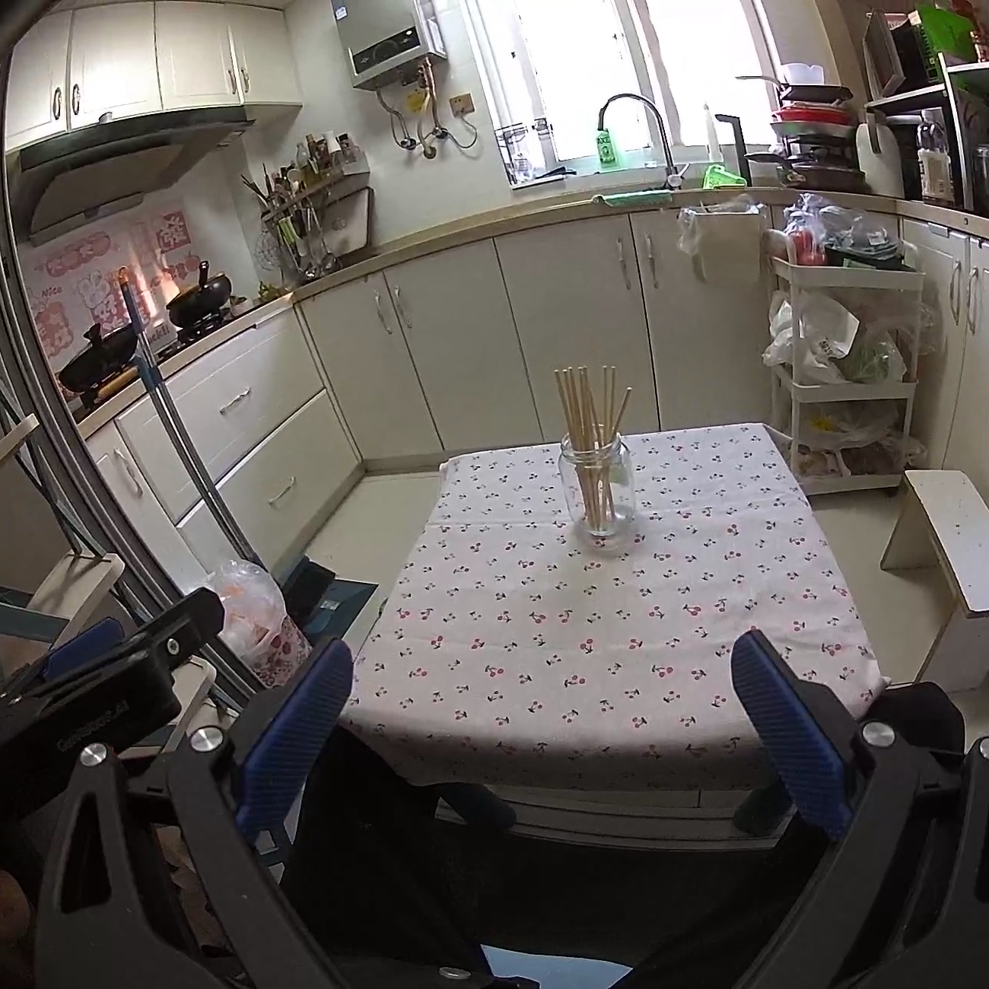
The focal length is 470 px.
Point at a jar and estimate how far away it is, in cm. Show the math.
Location: (596, 478)
Edge pixels: (564, 487), (634, 484)
Apparent span = √((634 − 564)² + (487 − 484)²) = 70 px
Actual span ≈ 8.1 cm
Distance = focal length × actual span ÷ apparent span = 470 × 8.1 ÷ 70 = 54.4 cm
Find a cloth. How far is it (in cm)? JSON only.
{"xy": [529, 653], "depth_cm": 44.4}
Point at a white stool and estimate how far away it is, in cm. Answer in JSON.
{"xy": [930, 526], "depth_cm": 63.8}
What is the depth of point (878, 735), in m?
0.065
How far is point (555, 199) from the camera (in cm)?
143.9
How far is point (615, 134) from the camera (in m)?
1.303
